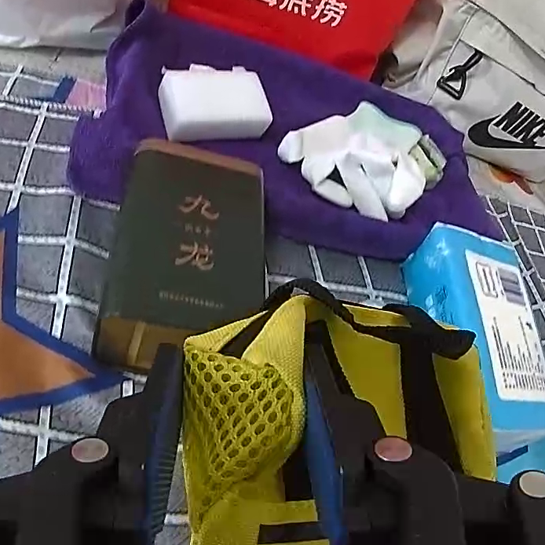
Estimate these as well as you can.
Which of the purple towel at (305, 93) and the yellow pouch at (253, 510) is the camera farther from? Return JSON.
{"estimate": "purple towel"}
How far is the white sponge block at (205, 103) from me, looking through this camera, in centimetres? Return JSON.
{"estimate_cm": 35.0}
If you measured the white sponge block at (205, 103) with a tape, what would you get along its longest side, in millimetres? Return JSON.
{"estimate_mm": 85}
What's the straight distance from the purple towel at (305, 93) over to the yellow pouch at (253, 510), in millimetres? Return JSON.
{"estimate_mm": 418}
